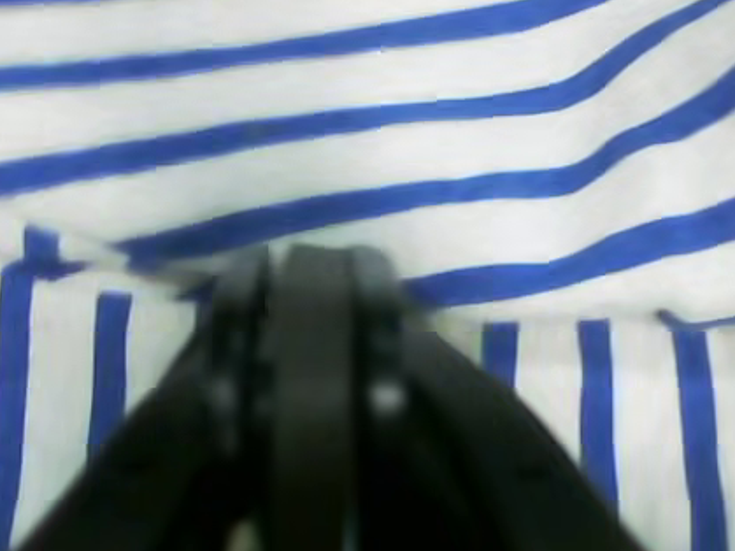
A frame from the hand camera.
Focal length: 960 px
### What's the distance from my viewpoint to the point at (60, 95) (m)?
0.158m

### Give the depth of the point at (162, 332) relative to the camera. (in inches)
6.2in

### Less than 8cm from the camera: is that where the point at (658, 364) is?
no

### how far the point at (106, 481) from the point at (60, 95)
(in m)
0.093m

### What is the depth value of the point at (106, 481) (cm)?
8.1cm

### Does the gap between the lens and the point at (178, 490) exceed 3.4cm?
yes

